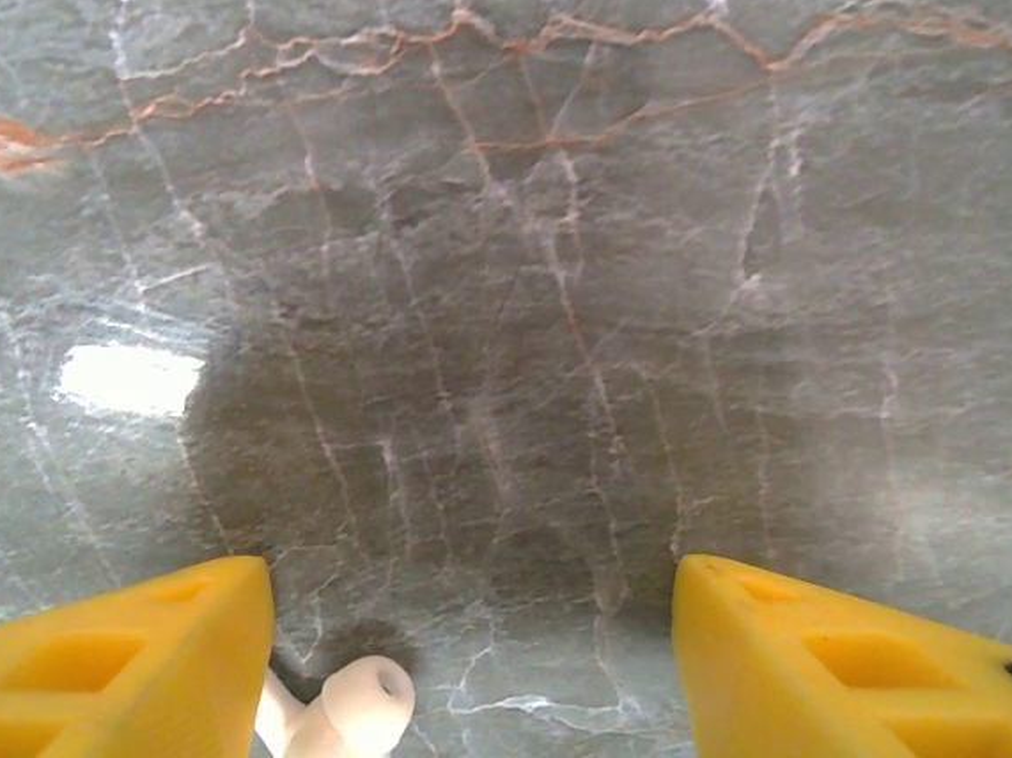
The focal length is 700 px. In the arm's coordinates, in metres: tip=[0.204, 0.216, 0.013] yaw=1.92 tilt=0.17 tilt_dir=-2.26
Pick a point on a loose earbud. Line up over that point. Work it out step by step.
Loose earbud: at (353, 703)
Where the gripper would land: (471, 585)
Error right in the image: about -0.015 m
Error up in the image: about -0.015 m
Image right, in the arm's axes = (cos(yaw), sin(yaw)) = (cos(1.92), sin(1.92)) = (-0.342, 0.940)
Image up, in the arm's axes = (-sin(yaw), cos(yaw)) = (-0.940, -0.342)
Move = error right * image right + error up * image up = -0.015 * (-0.342, 0.940) + (-0.015) * (-0.940, -0.342) = (0.019, -0.009) m
Target = tip + move = (0.204, 0.216) + (0.019, -0.009) = (0.223, 0.207) m
Distance to move = sqrt(0.019^2 + (-0.009)^2) = 0.021 m
Lined up before moving (within 0.02 m)? 0.021 >= 0.02, so no
